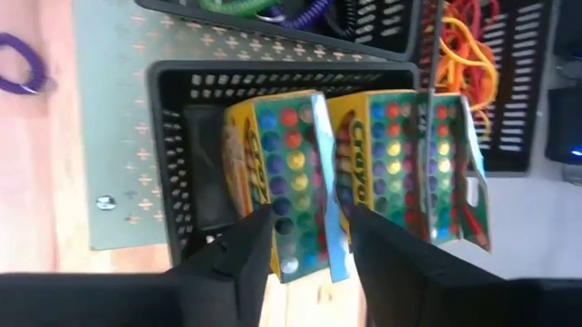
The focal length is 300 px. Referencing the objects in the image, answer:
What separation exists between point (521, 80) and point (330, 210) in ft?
0.734

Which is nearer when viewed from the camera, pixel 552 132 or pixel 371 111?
pixel 371 111

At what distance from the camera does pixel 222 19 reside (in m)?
0.146

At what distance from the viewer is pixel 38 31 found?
27.4cm

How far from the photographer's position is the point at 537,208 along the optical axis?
6.266 ft

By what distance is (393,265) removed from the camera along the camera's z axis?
7.2cm

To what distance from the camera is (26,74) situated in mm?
275

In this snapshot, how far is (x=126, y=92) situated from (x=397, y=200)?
0.529 ft

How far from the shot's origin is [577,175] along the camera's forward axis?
6.653 ft

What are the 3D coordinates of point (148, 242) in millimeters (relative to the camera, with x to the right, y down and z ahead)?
(-89, 49, 187)

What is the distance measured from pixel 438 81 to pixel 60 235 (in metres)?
0.384

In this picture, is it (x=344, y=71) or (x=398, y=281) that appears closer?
(x=398, y=281)

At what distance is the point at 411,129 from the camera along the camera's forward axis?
12.7 cm

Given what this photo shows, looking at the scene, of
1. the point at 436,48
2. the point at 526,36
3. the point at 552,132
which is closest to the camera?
the point at 436,48

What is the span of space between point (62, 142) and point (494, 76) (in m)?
0.400

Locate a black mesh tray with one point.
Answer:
[177, 136]

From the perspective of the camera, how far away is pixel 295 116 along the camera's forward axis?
0.111m

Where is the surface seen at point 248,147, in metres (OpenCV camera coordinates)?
(-0.017, -0.008, 0.123)
